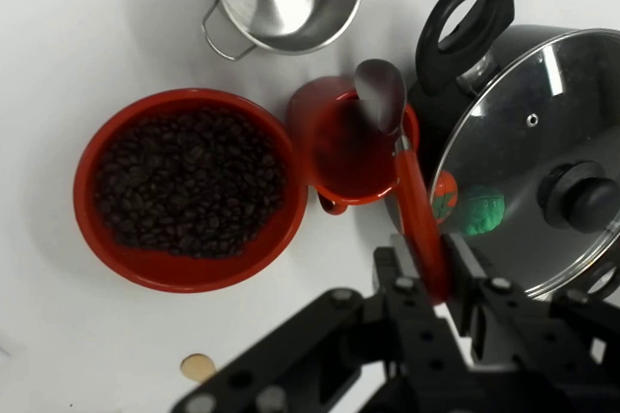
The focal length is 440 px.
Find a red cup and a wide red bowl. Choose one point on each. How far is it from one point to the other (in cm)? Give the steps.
Red cup: at (345, 158), depth ≈ 34.4 cm
Wide red bowl: at (167, 273), depth ≈ 33.6 cm
Gap in the image plane ≈ 16.3 cm
Depth gap = 34.4 - 33.6 = 0.8 cm
Distance = √(gap in the image plane² + depth gap²) = √(16.3² + 0.8²) = 16.3 cm
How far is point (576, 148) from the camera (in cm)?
36.3
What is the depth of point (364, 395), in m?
0.57
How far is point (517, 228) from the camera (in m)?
0.48
